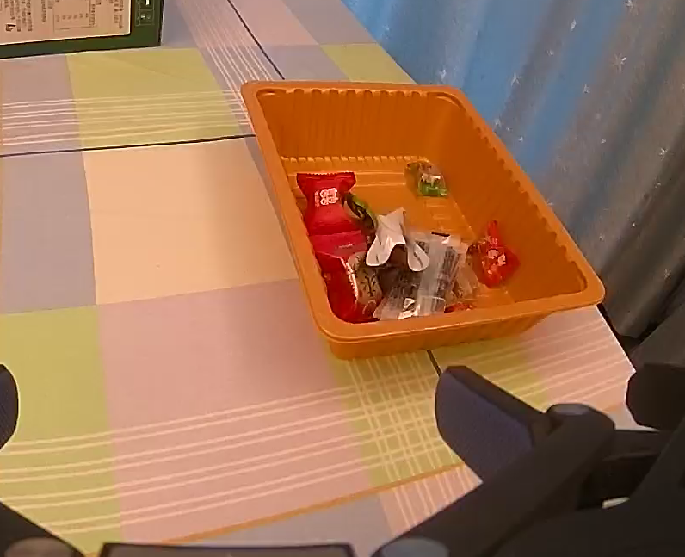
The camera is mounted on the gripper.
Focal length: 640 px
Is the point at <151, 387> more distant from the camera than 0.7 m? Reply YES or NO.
NO

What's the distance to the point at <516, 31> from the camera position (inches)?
~42.3 in

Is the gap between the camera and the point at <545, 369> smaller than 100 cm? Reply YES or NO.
YES

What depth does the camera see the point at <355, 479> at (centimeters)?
~37.7 cm

